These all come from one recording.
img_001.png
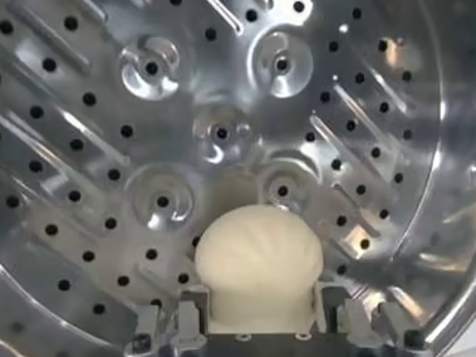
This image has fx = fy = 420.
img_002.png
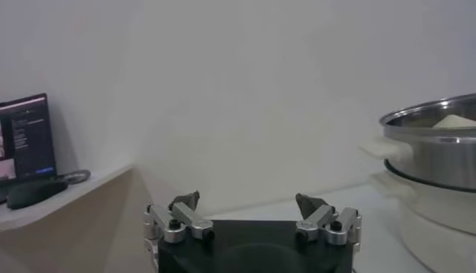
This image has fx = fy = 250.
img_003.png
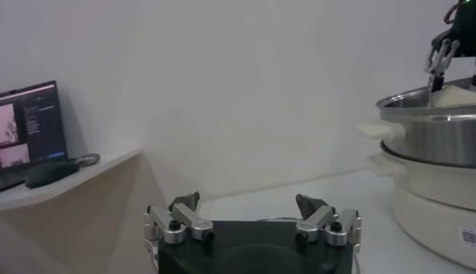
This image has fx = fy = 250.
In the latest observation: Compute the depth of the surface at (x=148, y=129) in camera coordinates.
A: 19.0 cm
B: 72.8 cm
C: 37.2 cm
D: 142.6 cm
B
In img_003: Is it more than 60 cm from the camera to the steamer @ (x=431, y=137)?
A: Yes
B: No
B
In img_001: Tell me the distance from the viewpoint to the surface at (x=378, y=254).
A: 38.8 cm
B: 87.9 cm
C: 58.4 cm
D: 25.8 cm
D
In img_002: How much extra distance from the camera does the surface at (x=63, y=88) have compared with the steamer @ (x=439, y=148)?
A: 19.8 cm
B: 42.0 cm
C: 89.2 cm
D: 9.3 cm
B
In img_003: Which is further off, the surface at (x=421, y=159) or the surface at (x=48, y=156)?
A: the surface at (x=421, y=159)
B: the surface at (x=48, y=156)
B
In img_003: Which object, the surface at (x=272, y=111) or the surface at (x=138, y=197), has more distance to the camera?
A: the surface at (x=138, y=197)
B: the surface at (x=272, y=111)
A
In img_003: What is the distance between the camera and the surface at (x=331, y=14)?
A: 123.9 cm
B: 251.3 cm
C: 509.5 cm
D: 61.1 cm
D
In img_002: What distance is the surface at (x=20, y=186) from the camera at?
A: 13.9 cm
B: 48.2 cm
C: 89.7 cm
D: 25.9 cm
B
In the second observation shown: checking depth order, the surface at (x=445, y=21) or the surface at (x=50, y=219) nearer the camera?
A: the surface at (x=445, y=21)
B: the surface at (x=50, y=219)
A
